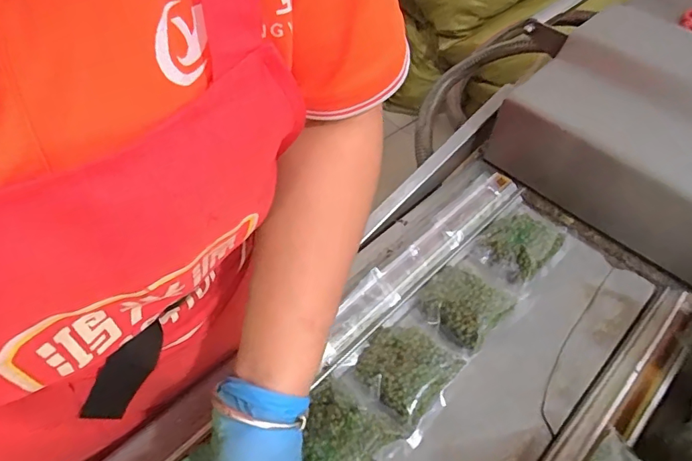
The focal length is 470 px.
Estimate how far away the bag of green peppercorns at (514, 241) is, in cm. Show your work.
Opposite edges: (498, 275), (552, 222)
True size ≈ 8.3 cm
Apparent size = √((552 - 498)² + (275 - 222)²) = 76 px
Distance from the camera = focal length · true size / apparent size = 470 · 8.3 / 76 = 51.3 cm
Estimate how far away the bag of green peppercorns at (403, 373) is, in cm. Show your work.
Opposite edges: (426, 328), (367, 409)
True size ≈ 9.1 cm
Apparent size = √((426 - 367)² + (409 - 328)²) = 100 px
Distance from the camera = focal length · true size / apparent size = 470 · 9.1 / 100 = 42.8 cm
